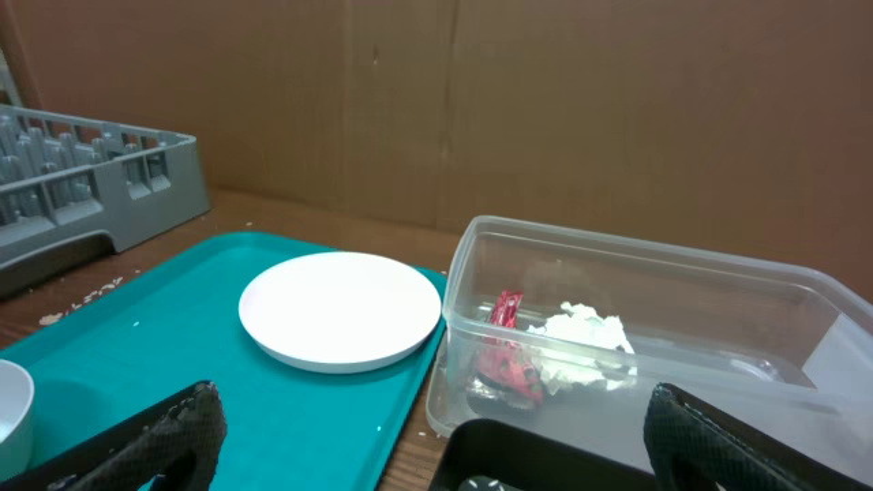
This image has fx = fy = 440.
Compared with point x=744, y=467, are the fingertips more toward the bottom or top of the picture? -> The fingertips are closer to the top edge than point x=744, y=467.
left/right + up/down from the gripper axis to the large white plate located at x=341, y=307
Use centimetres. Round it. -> Shift 9 cm left and 17 cm down.
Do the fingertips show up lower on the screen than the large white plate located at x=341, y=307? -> Yes.
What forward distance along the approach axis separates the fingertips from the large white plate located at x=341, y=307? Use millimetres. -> Roughly 296 mm.
